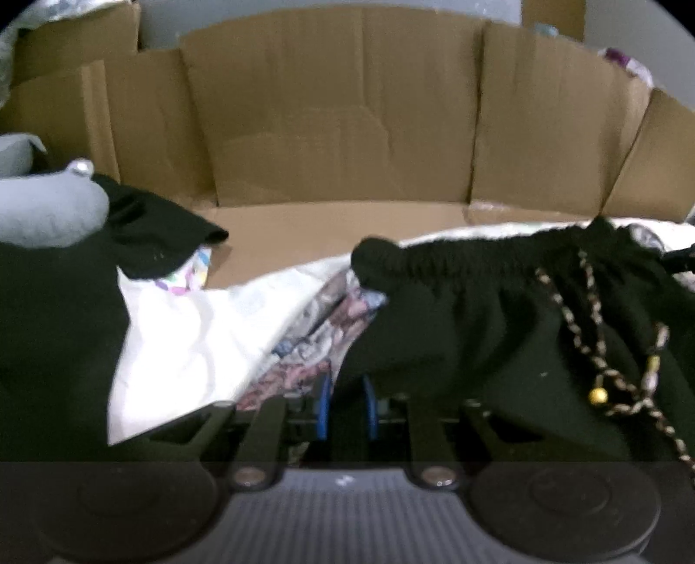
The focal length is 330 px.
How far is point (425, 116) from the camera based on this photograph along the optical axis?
0.267m

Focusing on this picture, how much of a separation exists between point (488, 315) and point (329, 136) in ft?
0.753

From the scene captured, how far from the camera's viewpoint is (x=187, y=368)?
16.2 centimetres

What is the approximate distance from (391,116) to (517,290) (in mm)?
205

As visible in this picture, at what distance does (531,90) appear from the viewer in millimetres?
228

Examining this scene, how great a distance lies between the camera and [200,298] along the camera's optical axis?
0.201m

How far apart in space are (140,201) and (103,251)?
156 mm

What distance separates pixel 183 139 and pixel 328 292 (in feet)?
0.841

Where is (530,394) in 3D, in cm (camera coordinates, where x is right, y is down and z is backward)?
(9.4, 4.5, -13.9)

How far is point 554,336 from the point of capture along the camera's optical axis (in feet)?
0.528

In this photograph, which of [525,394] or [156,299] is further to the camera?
[156,299]

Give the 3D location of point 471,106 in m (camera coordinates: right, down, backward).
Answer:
(0.125, -0.197, -0.253)

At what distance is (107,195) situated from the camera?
235 mm

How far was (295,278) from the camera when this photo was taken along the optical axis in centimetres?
22.2

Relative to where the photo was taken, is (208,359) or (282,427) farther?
(208,359)

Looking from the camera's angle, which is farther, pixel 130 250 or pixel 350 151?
pixel 350 151

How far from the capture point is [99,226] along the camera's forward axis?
19.5cm

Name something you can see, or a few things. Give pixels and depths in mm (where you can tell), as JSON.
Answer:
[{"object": "patterned cloth", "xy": [321, 330], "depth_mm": 166}, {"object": "white garment", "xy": [195, 337], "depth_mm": 176}, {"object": "grey plush toy", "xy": [43, 212]}, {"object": "braided drawstring", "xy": [577, 330], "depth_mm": 162}]
